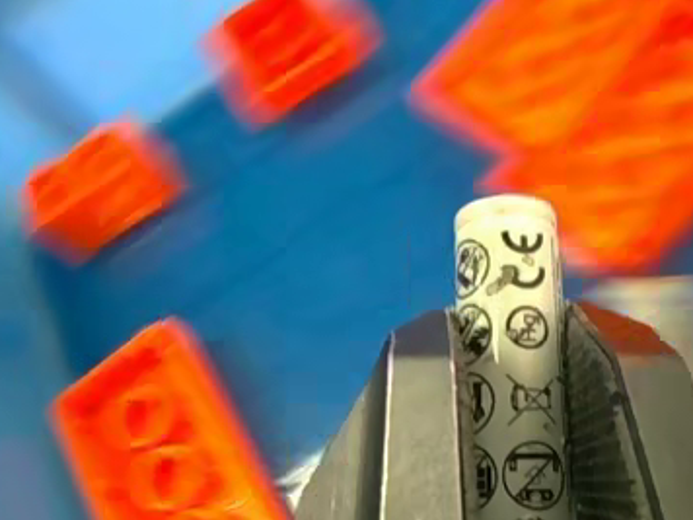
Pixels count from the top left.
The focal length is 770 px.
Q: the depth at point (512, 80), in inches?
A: 6.7 inches.
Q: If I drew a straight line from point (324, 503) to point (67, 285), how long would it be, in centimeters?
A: 15.3 centimeters.
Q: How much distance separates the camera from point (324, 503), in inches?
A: 2.6 inches.
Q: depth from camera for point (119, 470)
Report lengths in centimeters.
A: 15.7 centimeters.
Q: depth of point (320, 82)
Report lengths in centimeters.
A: 19.9 centimeters.
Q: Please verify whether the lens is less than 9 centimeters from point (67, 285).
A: No.
